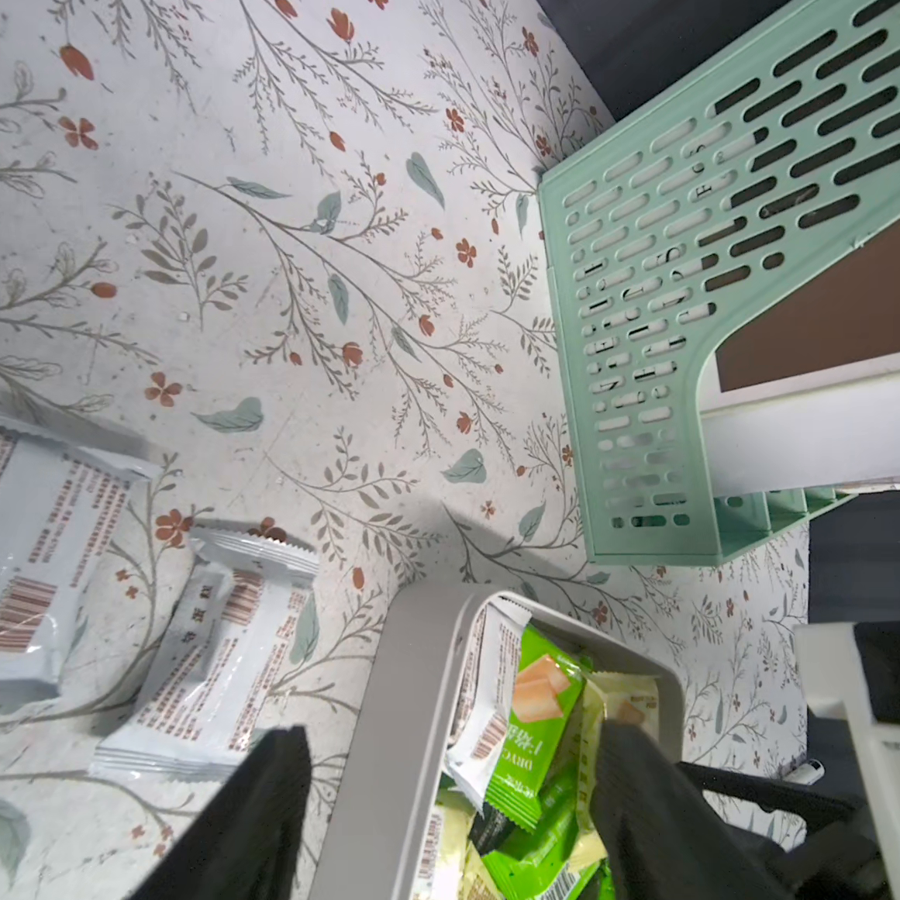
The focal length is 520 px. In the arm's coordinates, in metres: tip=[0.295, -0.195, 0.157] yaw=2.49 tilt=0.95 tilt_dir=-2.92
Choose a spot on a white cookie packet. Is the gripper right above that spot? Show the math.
White cookie packet: at (248, 590)
Spot straight below the gripper: (217, 666)
Error right in the image: about 0.009 m
Error up in the image: about 0.024 m
Image right, in the arm's axes = (cos(yaw), sin(yaw)) = (cos(2.49), sin(2.49)) = (-0.795, 0.606)
Image up, in the arm's axes = (-sin(yaw), cos(yaw)) = (-0.606, -0.795)
Move = error right * image right + error up * image up = 0.009 * (-0.795, 0.606) + 0.024 * (-0.606, -0.795) = (-0.022, -0.014) m
Target = tip + move = (0.295, -0.195) + (-0.022, -0.014) = (0.273, -0.209) m
Length of the move = sqrt((-0.022)^2 + (-0.014)^2) = 0.026 m
Lined up (within 0.02 m)? 0.026 >= 0.02, so no
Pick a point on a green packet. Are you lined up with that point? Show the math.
Green packet: at (548, 684)
Spot straight below the gripper: (217, 666)
Error right in the image: about 0.158 m
Error up in the image: about -0.022 m
Image right, in the arm's axes = (cos(yaw), sin(yaw)) = (cos(2.49), sin(2.49)) = (-0.795, 0.606)
Image up, in the arm's axes = (-sin(yaw), cos(yaw)) = (-0.606, -0.795)
Move = error right * image right + error up * image up = 0.158 * (-0.795, 0.606) + (-0.022) * (-0.606, -0.795) = (-0.112, 0.113) m
Target = tip + move = (0.295, -0.195) + (-0.112, 0.113) = (0.183, -0.082) m
Length of the move = sqrt((-0.112)^2 + 0.113^2) = 0.159 m
Lined up (within 0.02 m)? 0.159 >= 0.02, so no
